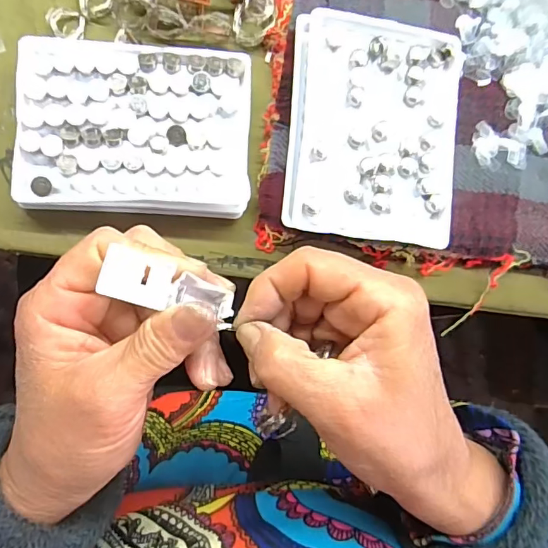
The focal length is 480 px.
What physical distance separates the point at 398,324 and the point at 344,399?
0.118ft

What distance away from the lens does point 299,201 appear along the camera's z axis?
0.881ft

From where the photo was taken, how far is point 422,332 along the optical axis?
0.190 m

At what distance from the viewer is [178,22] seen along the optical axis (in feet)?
0.936

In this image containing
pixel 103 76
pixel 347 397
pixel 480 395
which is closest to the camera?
pixel 347 397

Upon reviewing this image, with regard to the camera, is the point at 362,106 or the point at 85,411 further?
the point at 362,106

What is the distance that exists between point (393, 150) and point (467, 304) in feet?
0.364

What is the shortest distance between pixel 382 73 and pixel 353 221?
91 mm

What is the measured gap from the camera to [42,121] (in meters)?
0.253

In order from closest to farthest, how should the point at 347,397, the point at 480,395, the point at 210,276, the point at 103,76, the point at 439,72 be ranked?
1. the point at 347,397
2. the point at 210,276
3. the point at 103,76
4. the point at 439,72
5. the point at 480,395

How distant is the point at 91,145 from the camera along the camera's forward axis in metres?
0.258

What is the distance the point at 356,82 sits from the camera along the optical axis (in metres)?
0.282

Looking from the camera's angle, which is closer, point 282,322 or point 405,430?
point 405,430

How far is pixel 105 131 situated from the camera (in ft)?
0.858

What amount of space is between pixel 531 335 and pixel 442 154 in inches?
35.77

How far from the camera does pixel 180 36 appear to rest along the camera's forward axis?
0.958ft

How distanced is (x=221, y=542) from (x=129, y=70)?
0.255 meters

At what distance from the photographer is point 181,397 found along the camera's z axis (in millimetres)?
391

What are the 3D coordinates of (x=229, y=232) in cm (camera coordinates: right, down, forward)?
(-2.9, -2.5, 29.4)

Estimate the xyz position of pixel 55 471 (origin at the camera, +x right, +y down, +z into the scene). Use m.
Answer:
(-0.088, 0.079, 0.185)

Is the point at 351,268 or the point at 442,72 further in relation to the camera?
the point at 442,72

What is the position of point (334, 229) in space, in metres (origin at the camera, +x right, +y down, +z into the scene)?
(0.033, -0.025, 0.276)

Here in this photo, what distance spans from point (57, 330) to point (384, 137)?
0.678 ft
